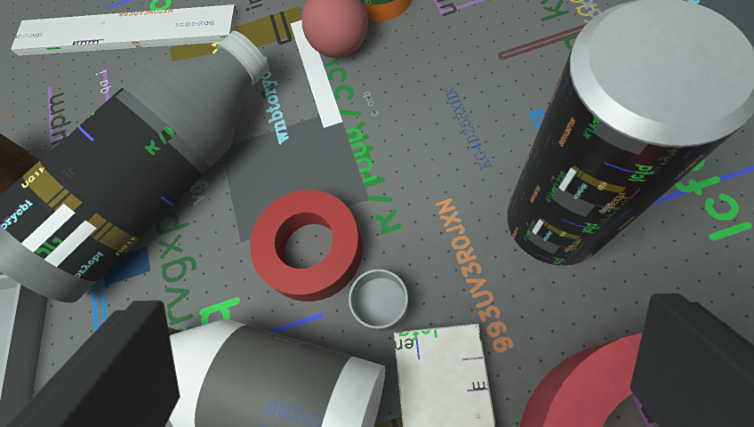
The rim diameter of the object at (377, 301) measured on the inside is 28 mm.
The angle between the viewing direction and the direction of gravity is 23°.
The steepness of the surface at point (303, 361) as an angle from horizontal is 43°.
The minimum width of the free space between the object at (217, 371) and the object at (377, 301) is 17 mm.
